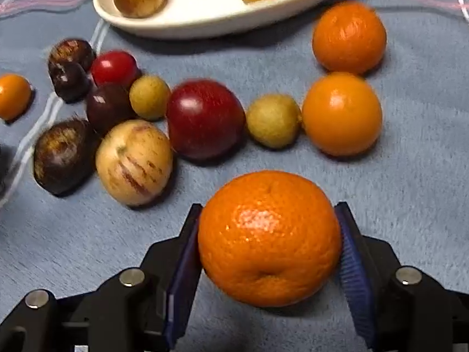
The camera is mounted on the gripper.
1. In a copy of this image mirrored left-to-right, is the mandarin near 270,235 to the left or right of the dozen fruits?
left
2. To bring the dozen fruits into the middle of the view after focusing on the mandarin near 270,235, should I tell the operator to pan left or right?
left
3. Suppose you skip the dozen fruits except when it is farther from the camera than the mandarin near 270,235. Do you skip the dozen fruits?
no
